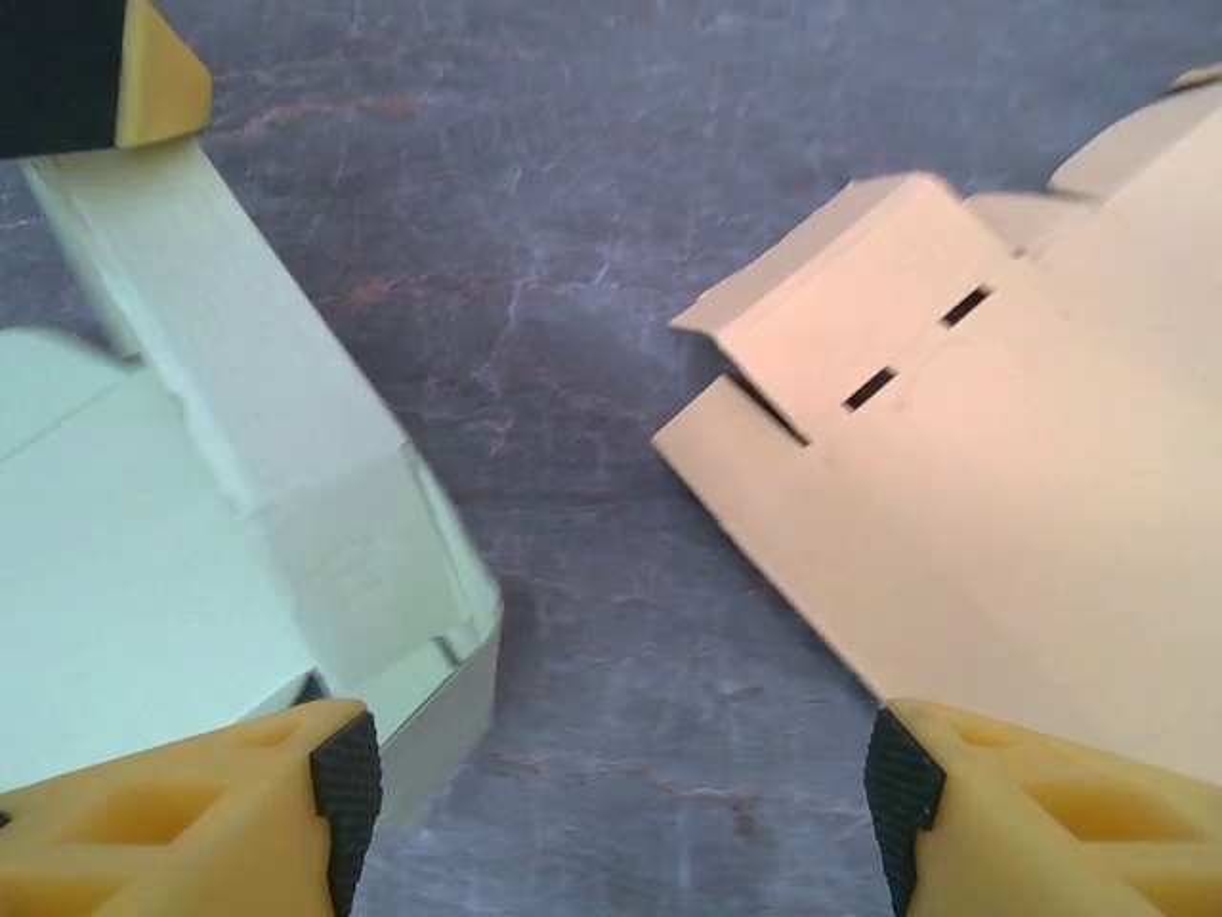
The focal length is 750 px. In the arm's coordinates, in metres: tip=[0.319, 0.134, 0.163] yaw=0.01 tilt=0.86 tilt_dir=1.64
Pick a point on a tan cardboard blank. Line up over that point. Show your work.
Tan cardboard blank: pixel (995, 533)
Spot straight below the gripper: (653, 755)
Error right in the picture ≈ 0.106 m
Error up in the picture ≈ 0.061 m
Picture right, in the arm's axes = (cos(yaw), sin(yaw)) = (cos(0.01), sin(0.01)) = (1.000, 0.010)
Picture up, in the arm's axes = (-sin(yaw), cos(yaw)) = (-0.010, 1.000)
Move = error right × picture right + error up × picture up = 0.106 × (1.000, 0.010) + 0.061 × (-0.010, 1.000) = (0.105, 0.062) m
Target = tip + move = (0.319, 0.134) + (0.105, 0.062) = (0.424, 0.196) m
Length of the move = √(0.105² + 0.062²) = 0.122 m
Lined up before moving (within 0.02 m)? 0.122 ≥ 0.02, so no
